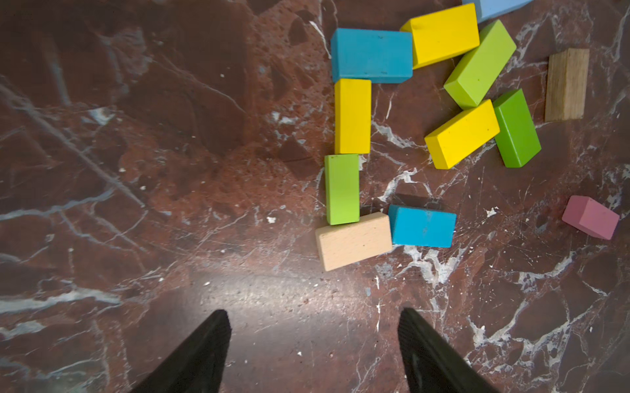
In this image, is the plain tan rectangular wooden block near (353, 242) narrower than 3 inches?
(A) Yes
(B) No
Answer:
(A)
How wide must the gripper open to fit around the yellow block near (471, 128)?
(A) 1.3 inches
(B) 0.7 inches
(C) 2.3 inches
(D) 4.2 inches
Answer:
(A)
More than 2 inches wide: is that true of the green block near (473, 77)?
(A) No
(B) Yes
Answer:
(A)
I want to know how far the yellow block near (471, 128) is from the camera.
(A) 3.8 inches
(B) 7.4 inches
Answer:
(B)
